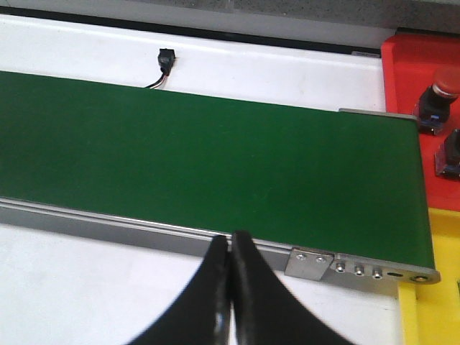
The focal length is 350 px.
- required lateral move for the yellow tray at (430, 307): Right
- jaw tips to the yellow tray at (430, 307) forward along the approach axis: 153 mm
